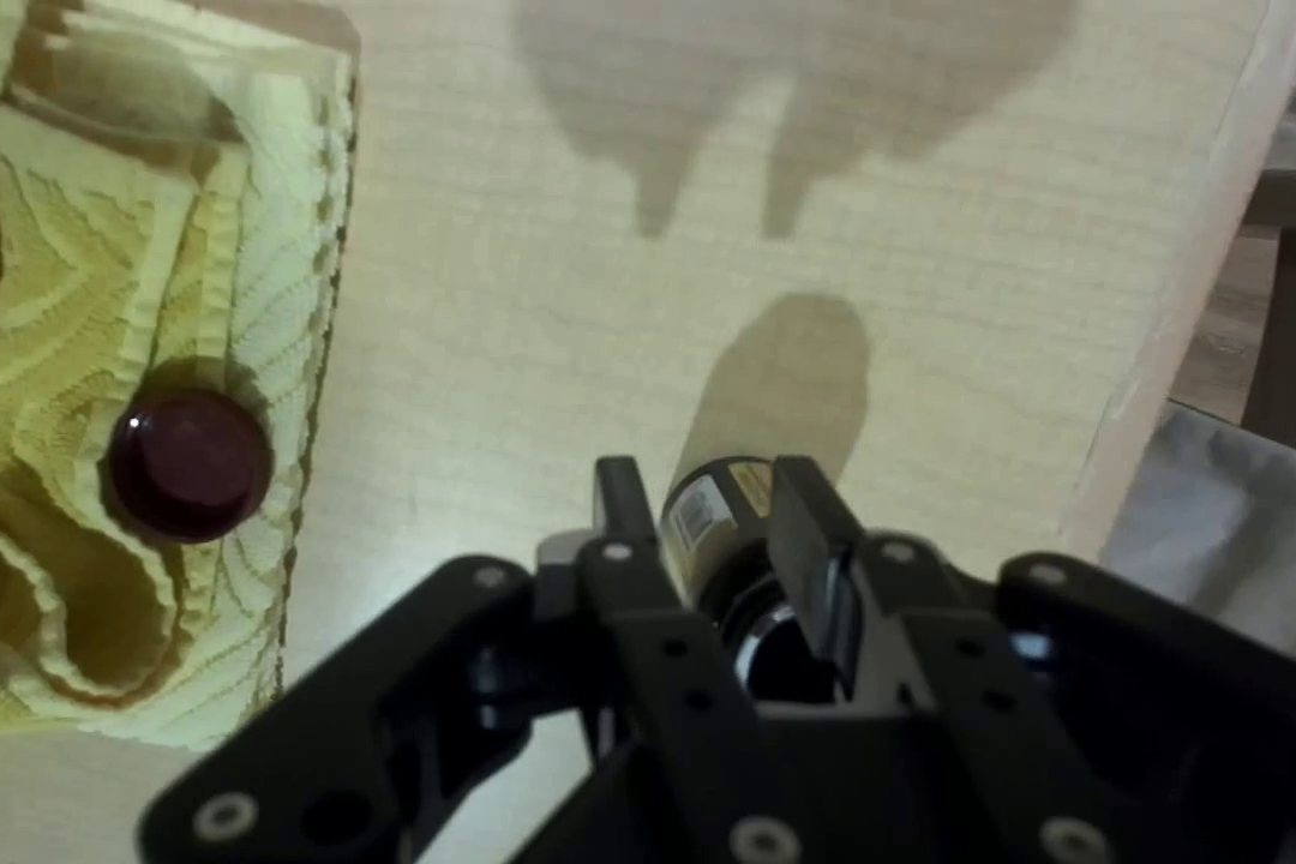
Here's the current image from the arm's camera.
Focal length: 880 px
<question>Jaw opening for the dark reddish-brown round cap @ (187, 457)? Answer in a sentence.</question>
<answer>A gripper closing on the dark reddish-brown round cap @ (187, 457) needs an opening of about 40 mm.</answer>
